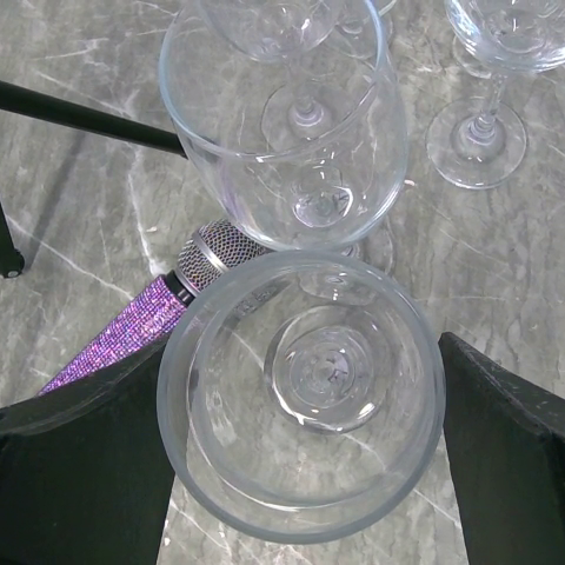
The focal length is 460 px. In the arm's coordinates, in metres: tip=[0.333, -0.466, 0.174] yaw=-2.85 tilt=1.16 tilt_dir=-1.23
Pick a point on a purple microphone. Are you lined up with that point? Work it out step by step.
Purple microphone: pixel (217, 247)
Where the gripper would land, going straight down: (355, 377)
Offset right in the picture ≈ -0.079 m
Offset up in the picture ≈ 0.071 m
Picture right, in the arm's axes = (cos(yaw), sin(yaw)) = (cos(-2.85), sin(-2.85)) = (-0.958, -0.287)
Picture up, in the arm's axes = (-sin(yaw), cos(yaw)) = (0.287, -0.958)
Move = offset right × picture right + offset up × picture up = -0.079 × (-0.958, -0.287) + 0.071 × (0.287, -0.958) = (0.096, -0.045) m
New position = tip + move = (0.333, -0.466) + (0.096, -0.045) = (0.429, -0.511) m
Length of the move = √(0.096² + (-0.045)²) = 0.106 m
Lined up (within 0.02 m)? 0.106 ≥ 0.02, so no
